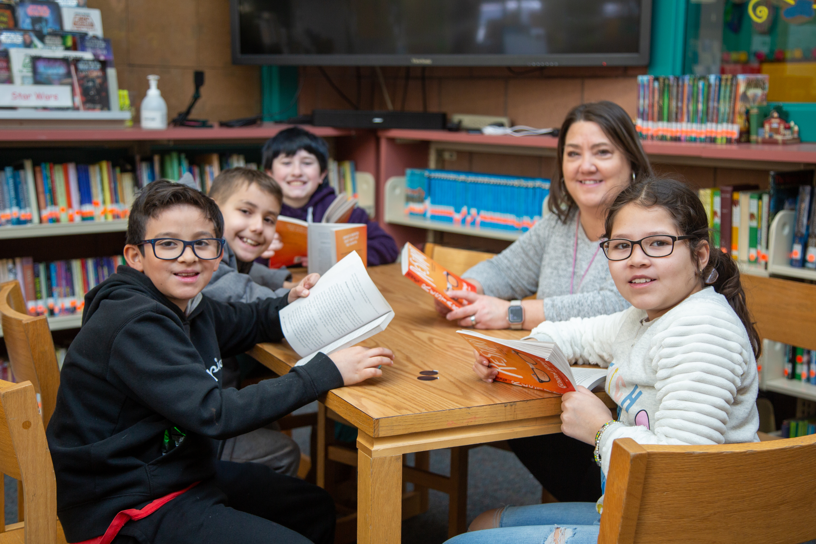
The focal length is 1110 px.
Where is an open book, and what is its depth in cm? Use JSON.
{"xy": [533, 363], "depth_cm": 163.3}
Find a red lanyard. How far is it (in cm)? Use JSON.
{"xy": [576, 257], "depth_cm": 215.6}
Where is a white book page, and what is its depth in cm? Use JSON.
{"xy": [333, 307], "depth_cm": 178.2}
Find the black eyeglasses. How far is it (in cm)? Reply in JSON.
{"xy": [645, 244], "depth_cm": 163.3}
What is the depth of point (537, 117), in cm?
356.1
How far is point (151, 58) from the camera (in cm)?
366.9
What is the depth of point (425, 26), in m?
3.483
